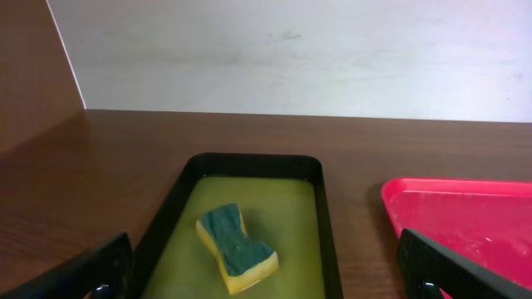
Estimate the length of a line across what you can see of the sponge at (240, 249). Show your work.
Physical size ≈ 9.2 cm
Endpoints: (217, 207), (257, 281)
Apparent size = √((257 − 217)² + (281 − 207)²) = 84 px
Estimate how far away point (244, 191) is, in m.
0.380
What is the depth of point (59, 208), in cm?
36.2
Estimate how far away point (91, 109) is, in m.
0.669
